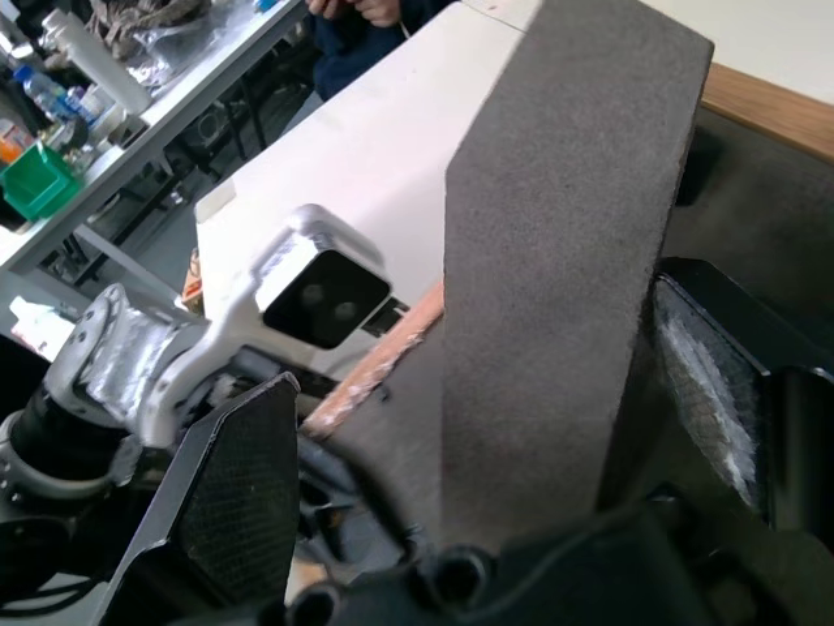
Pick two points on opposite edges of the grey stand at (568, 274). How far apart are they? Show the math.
Actual size ~ 3.6 cm
Endpoints: (444, 243), (646, 295)
Size in pixels = sqrt((646 - 444)**2 + (295 - 243)**2) = 209 px
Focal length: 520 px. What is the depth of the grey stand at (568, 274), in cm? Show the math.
Depth = focal length * actual size / size in pixels = 520 * 3.6 / 209 = 9.0 cm
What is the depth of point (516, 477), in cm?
9.9
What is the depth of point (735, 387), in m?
0.067
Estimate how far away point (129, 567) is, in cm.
6.3
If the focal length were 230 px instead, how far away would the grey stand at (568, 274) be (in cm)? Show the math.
Depth = focal length * actual size / size in pixels = 230 * 3.6 / 209 = 4.0 cm
